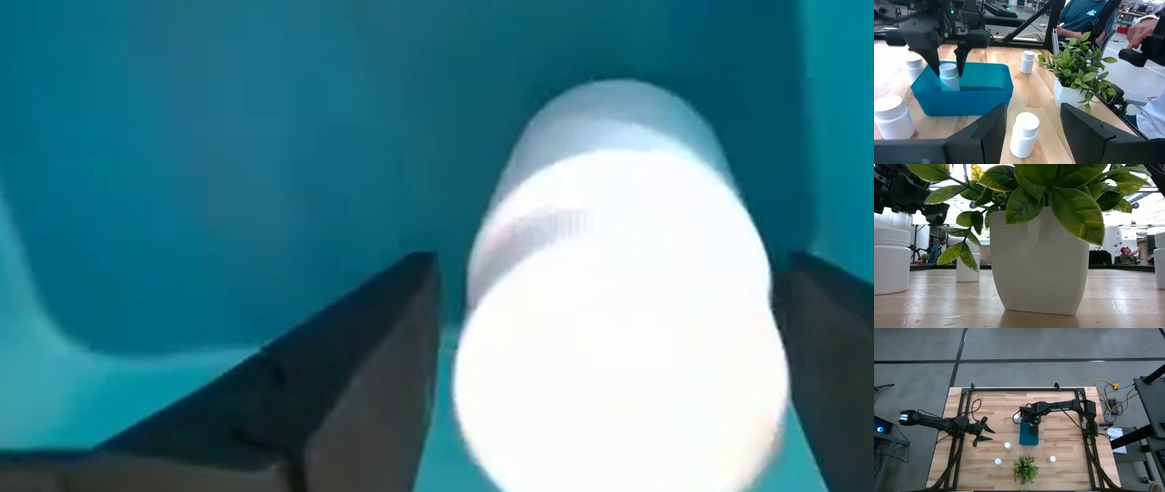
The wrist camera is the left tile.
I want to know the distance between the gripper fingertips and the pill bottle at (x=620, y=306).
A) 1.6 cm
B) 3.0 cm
B
